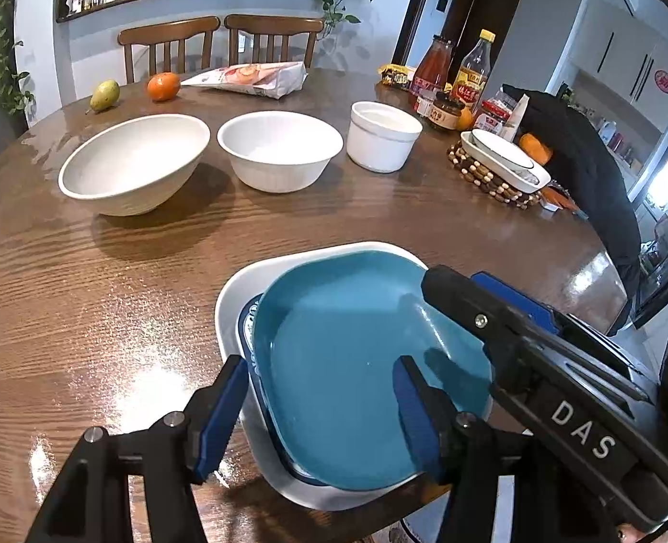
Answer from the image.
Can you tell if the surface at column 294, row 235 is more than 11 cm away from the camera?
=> yes
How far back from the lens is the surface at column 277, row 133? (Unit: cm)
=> The depth is 28.1 cm.
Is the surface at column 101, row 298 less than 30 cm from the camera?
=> yes
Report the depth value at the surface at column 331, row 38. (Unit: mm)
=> The camera is 1159 mm from the surface at column 331, row 38.
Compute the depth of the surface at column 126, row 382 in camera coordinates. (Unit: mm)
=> Roughly 129 mm.
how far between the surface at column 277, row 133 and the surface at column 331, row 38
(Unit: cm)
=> ~137.7 cm
